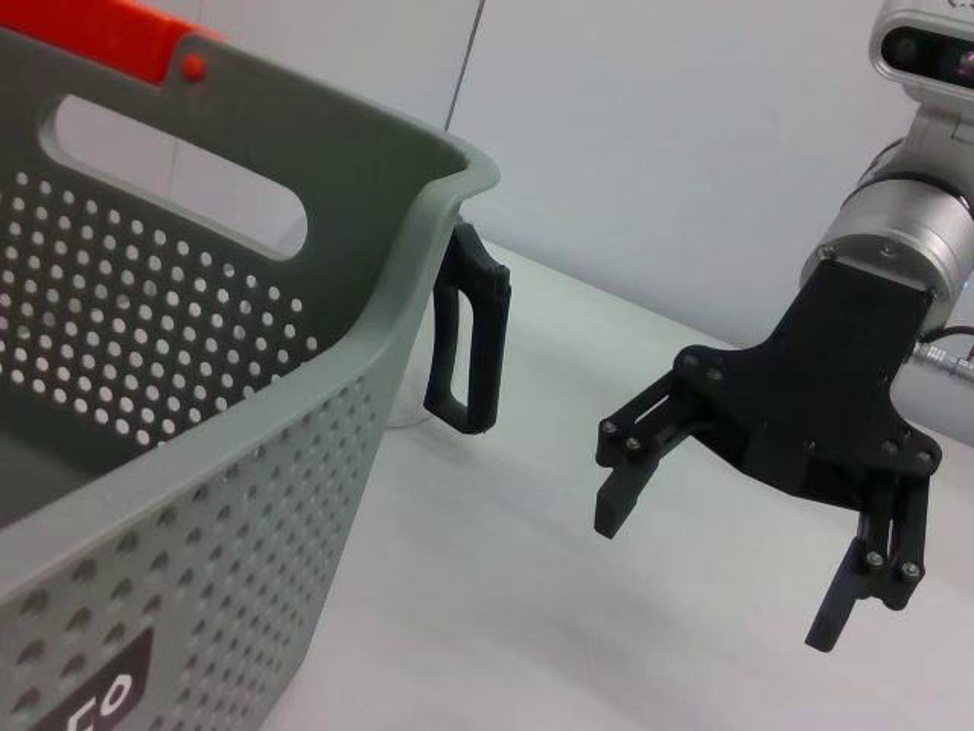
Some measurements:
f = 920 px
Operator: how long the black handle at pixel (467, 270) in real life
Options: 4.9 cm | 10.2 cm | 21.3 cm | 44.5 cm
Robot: 10.2 cm
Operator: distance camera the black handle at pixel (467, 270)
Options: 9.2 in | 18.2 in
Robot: 18.2 in
